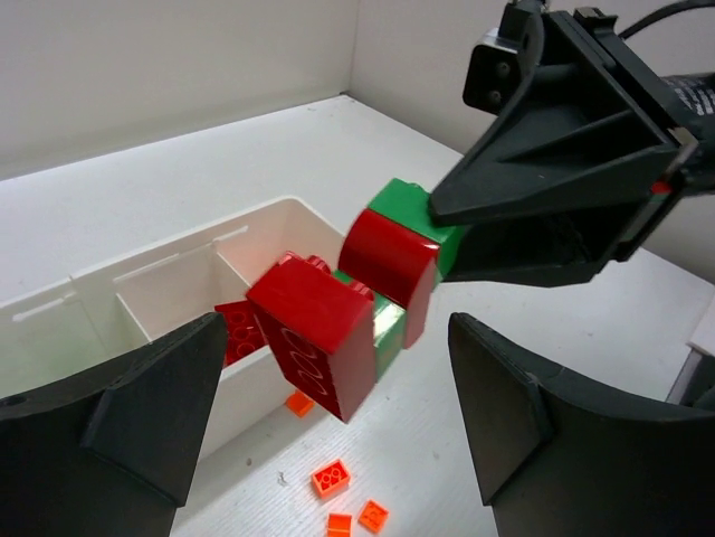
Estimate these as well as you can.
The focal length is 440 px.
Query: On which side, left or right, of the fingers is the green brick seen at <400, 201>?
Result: right
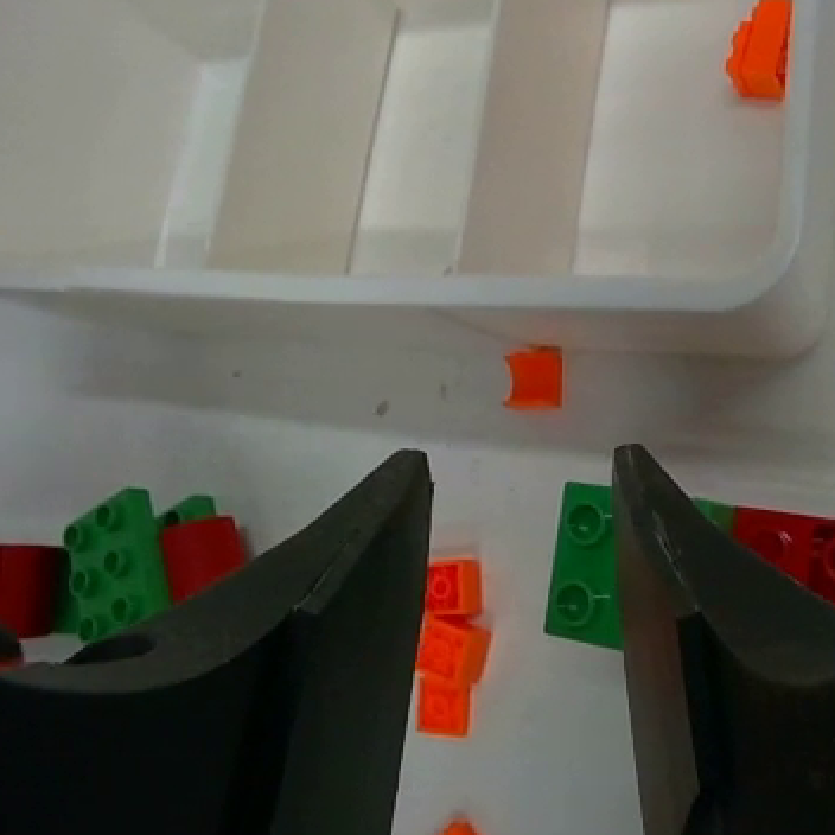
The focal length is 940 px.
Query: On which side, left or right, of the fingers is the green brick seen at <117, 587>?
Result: left
